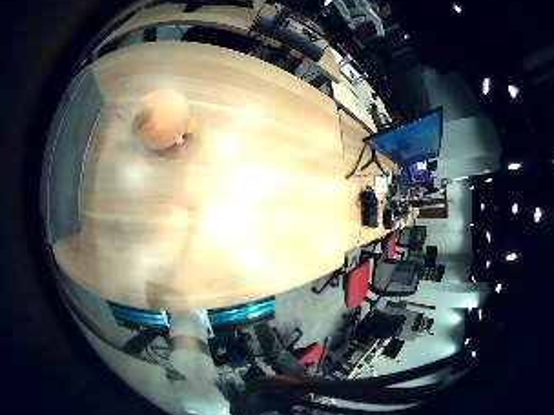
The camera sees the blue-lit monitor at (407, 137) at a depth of 40 cm.
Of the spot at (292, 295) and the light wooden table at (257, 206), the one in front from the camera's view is the light wooden table at (257, 206).
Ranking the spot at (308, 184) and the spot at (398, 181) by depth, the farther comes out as the spot at (398, 181).
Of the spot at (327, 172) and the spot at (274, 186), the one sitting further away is the spot at (327, 172).
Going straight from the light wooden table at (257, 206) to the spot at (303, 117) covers 33 cm.
